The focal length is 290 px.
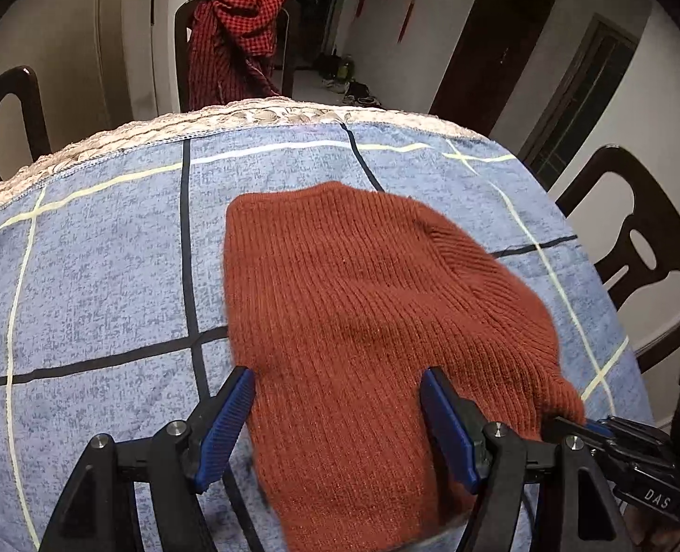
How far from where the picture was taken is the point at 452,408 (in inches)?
3.37

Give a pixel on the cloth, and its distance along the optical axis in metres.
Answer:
[96,276], 0.147 metres

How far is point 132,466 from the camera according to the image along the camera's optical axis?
0.052 meters

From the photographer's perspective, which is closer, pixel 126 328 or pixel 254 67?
pixel 126 328

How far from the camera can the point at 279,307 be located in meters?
0.135

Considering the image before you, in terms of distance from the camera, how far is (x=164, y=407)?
0.120 m

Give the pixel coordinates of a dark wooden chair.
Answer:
(181,56)

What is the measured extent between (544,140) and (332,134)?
2.698 metres

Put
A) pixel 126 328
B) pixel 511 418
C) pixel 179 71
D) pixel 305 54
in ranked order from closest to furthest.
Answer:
pixel 511 418 → pixel 126 328 → pixel 179 71 → pixel 305 54

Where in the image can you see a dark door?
(490, 41)

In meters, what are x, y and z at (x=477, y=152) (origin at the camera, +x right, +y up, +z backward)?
(0.193, 0.176, -0.347)

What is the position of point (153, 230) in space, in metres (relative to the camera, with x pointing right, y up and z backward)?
(-0.133, 0.034, -0.173)

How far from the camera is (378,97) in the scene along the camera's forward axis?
2.239 m

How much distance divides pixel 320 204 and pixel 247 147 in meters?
0.109

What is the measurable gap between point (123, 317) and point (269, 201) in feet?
0.396

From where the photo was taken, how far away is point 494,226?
26.1 centimetres

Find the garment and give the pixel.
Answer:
(363, 323)

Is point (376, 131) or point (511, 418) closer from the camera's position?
point (511, 418)

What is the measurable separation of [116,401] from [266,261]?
12.1cm

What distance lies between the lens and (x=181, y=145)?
21.8 centimetres

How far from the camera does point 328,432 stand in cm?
10.1
